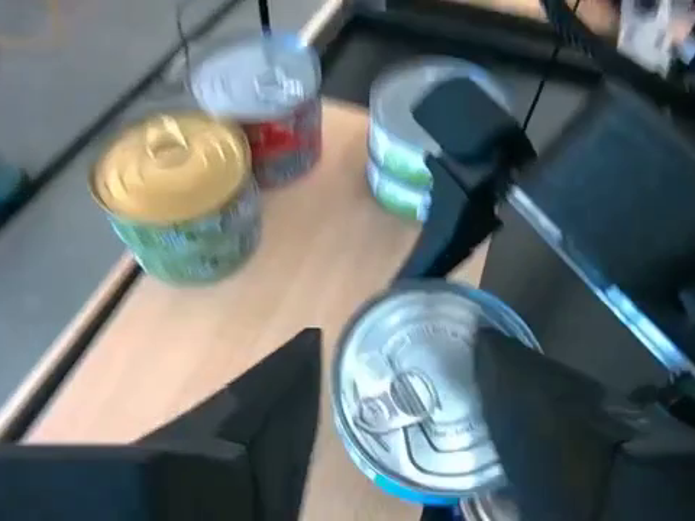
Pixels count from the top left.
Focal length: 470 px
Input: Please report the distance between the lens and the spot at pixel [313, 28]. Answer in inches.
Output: That's 19.5 in.
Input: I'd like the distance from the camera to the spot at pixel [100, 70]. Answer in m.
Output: Close to 1.820 m.
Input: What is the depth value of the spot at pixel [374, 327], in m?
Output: Roughly 0.185 m from the viewpoint.
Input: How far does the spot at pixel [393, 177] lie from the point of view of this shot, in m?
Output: Maybe 0.293 m.
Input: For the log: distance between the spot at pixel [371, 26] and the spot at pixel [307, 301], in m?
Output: About 0.367 m.
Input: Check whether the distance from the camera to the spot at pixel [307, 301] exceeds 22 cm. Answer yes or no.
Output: Yes.
